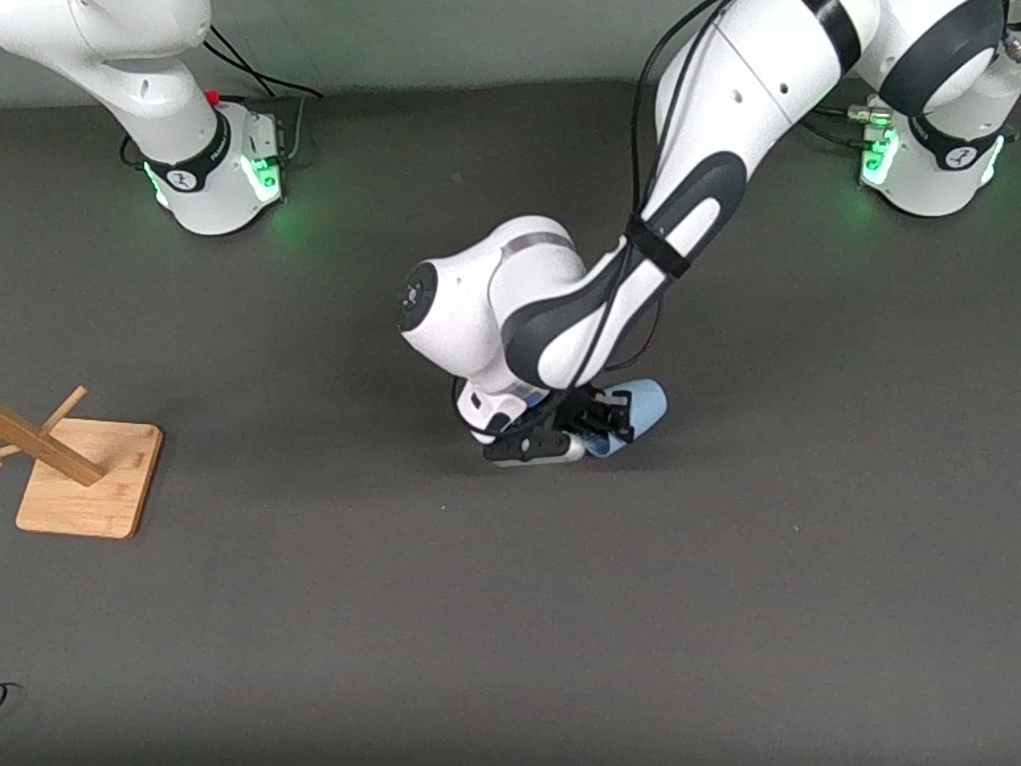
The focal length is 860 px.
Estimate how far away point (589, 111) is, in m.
1.303
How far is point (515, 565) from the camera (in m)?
1.075
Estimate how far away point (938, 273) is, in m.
1.193
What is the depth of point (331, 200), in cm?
127.9
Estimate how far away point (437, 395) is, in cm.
116.1
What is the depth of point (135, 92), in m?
1.041
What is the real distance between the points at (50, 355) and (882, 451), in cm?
113.8
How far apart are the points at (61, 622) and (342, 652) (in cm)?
35.7
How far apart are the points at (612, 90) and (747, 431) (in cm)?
58.3
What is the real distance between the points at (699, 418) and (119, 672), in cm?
78.7
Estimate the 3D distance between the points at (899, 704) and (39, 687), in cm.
102.2
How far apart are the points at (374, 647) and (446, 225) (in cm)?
60.7
